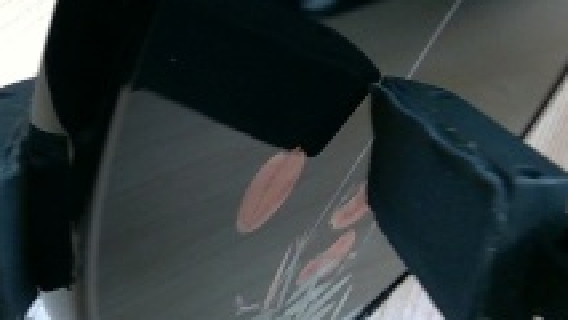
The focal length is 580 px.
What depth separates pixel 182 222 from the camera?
9.3cm

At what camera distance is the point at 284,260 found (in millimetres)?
127

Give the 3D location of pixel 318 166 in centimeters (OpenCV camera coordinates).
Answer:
(0.6, 0.1, 10.9)

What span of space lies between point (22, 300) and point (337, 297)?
106 mm

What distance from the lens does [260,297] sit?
13.0 centimetres

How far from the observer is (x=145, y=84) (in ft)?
0.235

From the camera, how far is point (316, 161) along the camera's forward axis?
0.107 metres

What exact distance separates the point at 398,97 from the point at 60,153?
2.24 inches

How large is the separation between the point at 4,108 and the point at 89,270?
0.099ft

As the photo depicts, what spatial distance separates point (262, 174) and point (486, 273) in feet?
0.119

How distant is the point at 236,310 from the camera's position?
12.6 centimetres

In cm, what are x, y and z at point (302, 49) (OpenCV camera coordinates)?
(0.2, -1.7, 8.9)

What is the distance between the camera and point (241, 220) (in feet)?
0.338

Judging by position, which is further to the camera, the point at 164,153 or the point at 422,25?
the point at 422,25

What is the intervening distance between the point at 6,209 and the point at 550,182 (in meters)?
0.069

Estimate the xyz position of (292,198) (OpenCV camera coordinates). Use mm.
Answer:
(1, 7, 111)

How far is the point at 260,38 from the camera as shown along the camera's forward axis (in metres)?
0.081

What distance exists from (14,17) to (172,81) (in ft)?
0.713

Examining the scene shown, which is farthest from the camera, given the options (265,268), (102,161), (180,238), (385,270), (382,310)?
(382,310)

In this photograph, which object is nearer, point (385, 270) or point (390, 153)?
point (390, 153)

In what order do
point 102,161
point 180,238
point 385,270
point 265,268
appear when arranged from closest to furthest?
1. point 102,161
2. point 180,238
3. point 265,268
4. point 385,270

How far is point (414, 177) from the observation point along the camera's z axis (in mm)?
96

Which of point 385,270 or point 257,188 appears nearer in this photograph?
point 257,188
